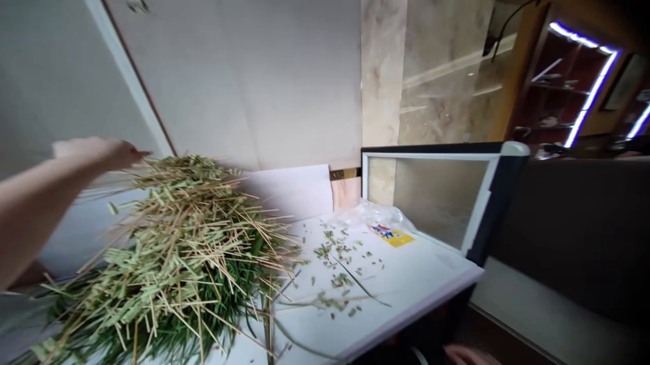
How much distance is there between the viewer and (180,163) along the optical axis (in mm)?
473

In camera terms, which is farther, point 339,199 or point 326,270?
point 339,199

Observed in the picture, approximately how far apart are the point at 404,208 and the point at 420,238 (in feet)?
0.83

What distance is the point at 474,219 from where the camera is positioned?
0.46m

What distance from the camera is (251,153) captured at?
67.4 cm

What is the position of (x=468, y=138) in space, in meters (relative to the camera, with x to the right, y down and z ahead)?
(1.051, -0.439, 1.137)

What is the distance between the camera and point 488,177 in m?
0.40

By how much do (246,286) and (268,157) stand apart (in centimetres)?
57.8

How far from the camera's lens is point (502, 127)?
118.7 cm

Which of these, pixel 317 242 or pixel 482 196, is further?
pixel 317 242

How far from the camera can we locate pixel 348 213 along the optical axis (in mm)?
866

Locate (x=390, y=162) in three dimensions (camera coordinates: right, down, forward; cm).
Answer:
(31.5, -13.2, 71.1)

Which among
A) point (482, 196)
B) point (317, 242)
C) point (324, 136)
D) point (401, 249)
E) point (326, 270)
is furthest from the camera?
point (324, 136)

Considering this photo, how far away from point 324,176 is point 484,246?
631 millimetres

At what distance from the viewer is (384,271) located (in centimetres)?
47.1

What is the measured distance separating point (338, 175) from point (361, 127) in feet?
1.11

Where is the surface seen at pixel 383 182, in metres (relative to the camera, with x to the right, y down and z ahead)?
(0.317, -0.020, 0.788)

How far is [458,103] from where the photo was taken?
0.70 metres

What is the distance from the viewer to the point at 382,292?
1.323 ft

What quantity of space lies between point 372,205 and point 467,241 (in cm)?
34.2

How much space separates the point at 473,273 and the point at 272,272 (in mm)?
572

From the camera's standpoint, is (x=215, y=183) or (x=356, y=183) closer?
(x=215, y=183)

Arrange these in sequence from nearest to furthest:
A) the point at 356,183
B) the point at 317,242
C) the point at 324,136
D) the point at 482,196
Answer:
the point at 482,196
the point at 317,242
the point at 324,136
the point at 356,183
